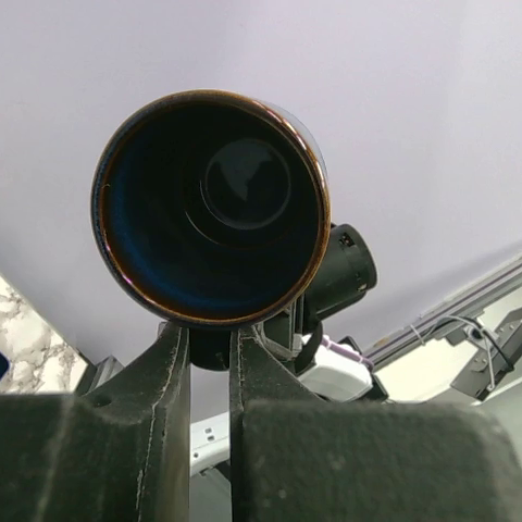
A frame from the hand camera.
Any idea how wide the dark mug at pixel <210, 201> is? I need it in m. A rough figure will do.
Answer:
0.06 meters
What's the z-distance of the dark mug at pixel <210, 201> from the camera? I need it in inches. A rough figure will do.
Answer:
6 inches
